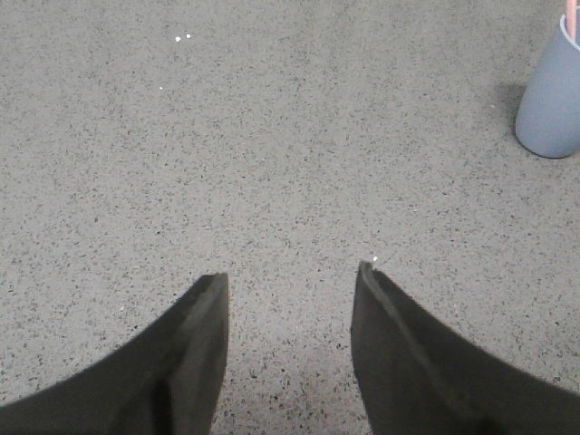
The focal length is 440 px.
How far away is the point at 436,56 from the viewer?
46.5cm

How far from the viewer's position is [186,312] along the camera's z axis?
94 mm

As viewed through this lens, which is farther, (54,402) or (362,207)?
(362,207)

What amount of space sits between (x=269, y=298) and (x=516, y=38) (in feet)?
1.320

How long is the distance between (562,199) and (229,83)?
30.7 cm

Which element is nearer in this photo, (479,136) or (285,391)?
(285,391)

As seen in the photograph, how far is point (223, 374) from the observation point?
10.9 centimetres

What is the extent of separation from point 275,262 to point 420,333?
0.241m

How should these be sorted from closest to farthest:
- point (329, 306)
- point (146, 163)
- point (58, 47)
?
1. point (329, 306)
2. point (146, 163)
3. point (58, 47)

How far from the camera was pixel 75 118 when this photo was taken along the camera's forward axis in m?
0.393

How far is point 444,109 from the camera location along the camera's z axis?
1.380 ft

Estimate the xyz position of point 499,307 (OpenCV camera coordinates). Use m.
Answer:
(0.144, 0.076, 0.308)

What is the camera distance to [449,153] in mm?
388

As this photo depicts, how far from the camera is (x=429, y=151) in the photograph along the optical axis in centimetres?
38.9

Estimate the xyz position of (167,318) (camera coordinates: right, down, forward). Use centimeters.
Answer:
(-2.5, 2.5, 9.1)

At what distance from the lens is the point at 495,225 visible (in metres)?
0.347

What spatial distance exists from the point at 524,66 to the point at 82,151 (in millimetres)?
435
